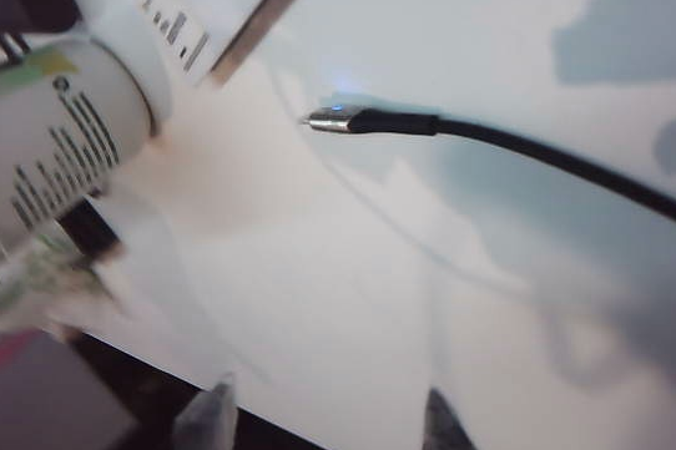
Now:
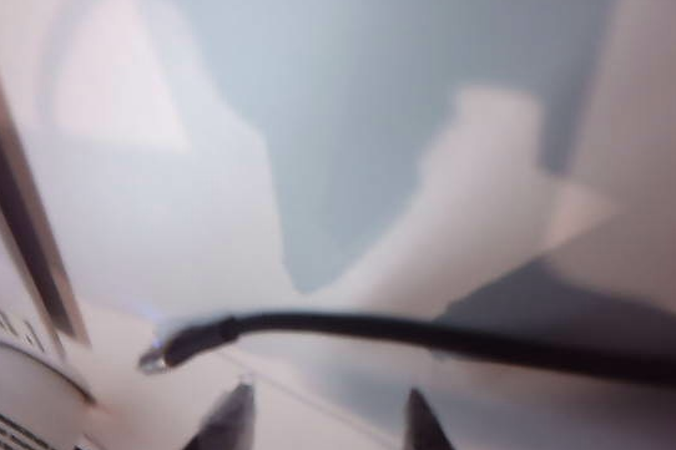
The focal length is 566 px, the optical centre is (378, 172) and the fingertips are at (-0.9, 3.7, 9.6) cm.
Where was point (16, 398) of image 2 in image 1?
[106, 96]
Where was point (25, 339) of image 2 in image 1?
[177, 51]
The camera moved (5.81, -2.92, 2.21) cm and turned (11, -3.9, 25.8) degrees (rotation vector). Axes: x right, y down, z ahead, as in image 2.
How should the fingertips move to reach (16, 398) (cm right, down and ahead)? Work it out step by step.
Same point in image 1: (106, 96)
Lens distortion: small
With the camera's turn undone = (106, 96) rotated by (-11, 3.9, -25.8) degrees = (166, 317)
Disparity in x = 166 - 16 = 150 px
Pixels from centre = 166 - 378 = -212 px
Depth = (focal length * move right - pixels from centre * move ahead) / disparity = (566 * 5.81 - (-212) * 2.21) / 150 = (3288.46 - (-468.52)) / 150 = 3756.98 / 150 = 25.0 cm
Right of the camera = (x - centre x) * depth / focal length = (16 - 378) * 25.0 / 566 = -16.0 cm
Down from the camera = (y - centre y) * depth / focal length = (398 - 172) * 25.0 / 566 = 10.0 cm
From the fingertips = (right, down, depth) - fingertips = (-16.0, 10.0, 25.0) - (-0.9, 3.7, 9.6) = (-15.1, 6.3, 15.4) cm
Would the fingertips close on that exact spot? no
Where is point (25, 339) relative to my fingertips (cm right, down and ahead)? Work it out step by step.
Same point in image 1: (177, 51)
Lens distortion: small
With the camera's turn undone = (177, 51) rotated by (-11, 3.9, -25.8) degrees = (212, 247)
Disparity in x = 212 - 25 = 187 px
Pixels from centre = 212 - 378 = -166 px
Depth = (focal length * move right - pixels from centre * move ahead) / disparity = (566 * 5.81 - (-166) * 2.21) / 187 = (3288.46 - (-366.86)) / 187 = 3655.32 / 187 = 19.5 cm
Right of the camera = (x - centre x) * depth / focal length = (25 - 378) * 19.5 / 566 = -12.2 cm
Down from the camera = (y - centre y) * depth / focal length = (339 - 172) * 19.5 / 566 = 5.8 cm
From the fingertips = (right, down, depth) - fingertips = (-12.2, 5.8, 19.5) - (-0.9, 3.7, 9.6) = (-11.3, 2.1, 9.9) cm
Would the fingertips close on that exact spot? no
